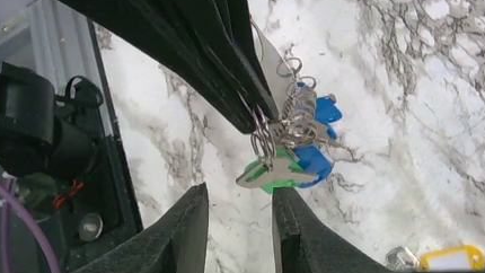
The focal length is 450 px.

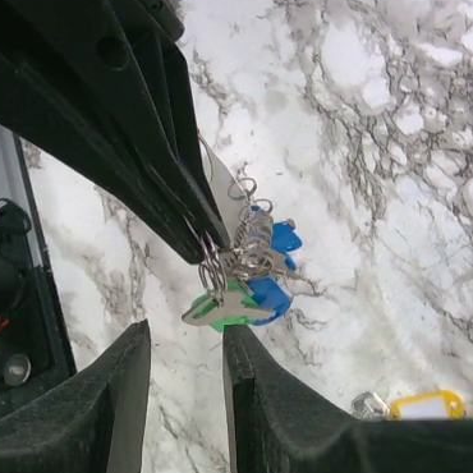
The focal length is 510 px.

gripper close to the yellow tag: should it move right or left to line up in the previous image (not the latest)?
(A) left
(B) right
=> (B)
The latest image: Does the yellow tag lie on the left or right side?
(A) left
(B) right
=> (B)
